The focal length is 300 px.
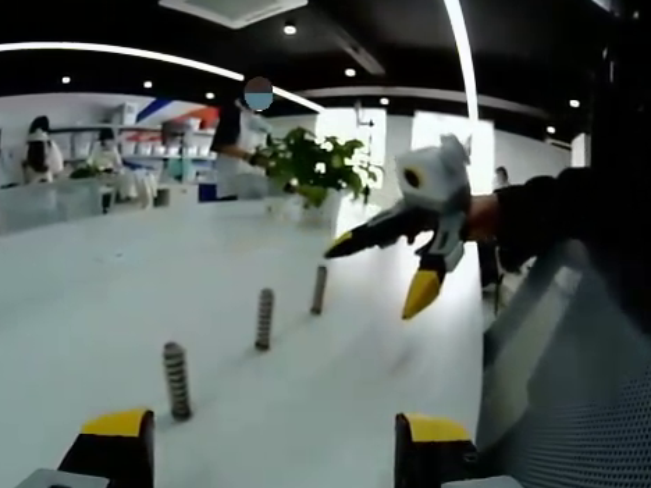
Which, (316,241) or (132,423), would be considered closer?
(132,423)

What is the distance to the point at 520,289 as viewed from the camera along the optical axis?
1.077 ft

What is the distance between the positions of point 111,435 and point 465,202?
13.58 inches

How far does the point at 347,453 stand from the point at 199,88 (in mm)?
5474

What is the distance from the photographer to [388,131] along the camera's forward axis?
4794 mm

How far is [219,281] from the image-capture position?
410mm

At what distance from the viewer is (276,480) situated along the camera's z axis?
12.6cm

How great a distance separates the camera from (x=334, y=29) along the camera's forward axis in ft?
9.54

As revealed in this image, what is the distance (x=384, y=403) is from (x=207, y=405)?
0.14 meters

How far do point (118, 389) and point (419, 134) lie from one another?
16.771 ft

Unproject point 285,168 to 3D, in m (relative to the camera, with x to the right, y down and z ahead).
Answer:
(-0.126, -0.251, 0.949)

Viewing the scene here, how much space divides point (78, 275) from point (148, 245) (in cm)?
21.4

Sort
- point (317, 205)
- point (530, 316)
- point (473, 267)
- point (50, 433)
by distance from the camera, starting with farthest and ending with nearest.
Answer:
point (317, 205), point (473, 267), point (530, 316), point (50, 433)

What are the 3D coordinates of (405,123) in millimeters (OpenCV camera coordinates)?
(1416, -2085, 4649)

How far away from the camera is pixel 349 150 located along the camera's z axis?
91.0cm

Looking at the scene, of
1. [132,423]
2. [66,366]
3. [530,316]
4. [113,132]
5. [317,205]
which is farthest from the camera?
[113,132]

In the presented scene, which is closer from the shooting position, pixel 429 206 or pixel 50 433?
pixel 50 433

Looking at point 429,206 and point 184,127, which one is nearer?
point 429,206

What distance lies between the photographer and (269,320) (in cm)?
24.9

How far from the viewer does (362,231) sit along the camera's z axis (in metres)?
0.36

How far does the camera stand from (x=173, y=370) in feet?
0.48

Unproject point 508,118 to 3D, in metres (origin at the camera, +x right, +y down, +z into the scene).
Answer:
(2.965, -2.047, 3.728)

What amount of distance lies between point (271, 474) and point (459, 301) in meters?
0.43
